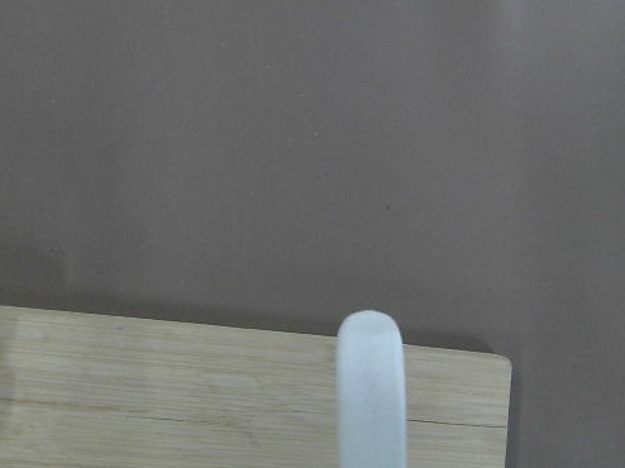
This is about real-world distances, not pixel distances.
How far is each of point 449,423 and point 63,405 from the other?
17.6cm

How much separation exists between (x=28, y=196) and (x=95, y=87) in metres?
0.061

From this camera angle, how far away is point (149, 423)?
0.865 ft

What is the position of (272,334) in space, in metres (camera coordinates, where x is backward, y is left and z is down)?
(-0.275, 0.018, 0.046)

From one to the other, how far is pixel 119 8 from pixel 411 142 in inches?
6.38

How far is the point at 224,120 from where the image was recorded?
29.4 cm

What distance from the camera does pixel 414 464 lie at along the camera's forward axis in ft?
0.920

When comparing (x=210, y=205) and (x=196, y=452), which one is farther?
(x=210, y=205)

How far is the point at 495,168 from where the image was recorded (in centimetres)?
31.4

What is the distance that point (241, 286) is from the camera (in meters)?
0.290

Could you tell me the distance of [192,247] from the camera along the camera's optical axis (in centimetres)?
28.8

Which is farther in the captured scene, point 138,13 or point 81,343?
point 138,13

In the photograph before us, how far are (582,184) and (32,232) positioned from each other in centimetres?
28.4

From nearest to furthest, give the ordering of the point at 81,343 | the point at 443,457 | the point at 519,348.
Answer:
the point at 81,343 < the point at 443,457 < the point at 519,348

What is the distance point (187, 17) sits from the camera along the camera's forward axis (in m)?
0.295

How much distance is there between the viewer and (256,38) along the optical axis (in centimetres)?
30.0

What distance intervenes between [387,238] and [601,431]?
154 mm

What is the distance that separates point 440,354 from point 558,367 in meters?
0.073

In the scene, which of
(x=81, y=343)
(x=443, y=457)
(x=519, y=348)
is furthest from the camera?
(x=519, y=348)

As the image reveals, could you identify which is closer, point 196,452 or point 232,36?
point 196,452

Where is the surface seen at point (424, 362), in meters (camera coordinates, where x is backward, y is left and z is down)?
(-0.285, -0.054, 0.062)

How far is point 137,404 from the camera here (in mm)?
263

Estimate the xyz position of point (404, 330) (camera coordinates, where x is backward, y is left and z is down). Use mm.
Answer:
(-300, -47, 49)
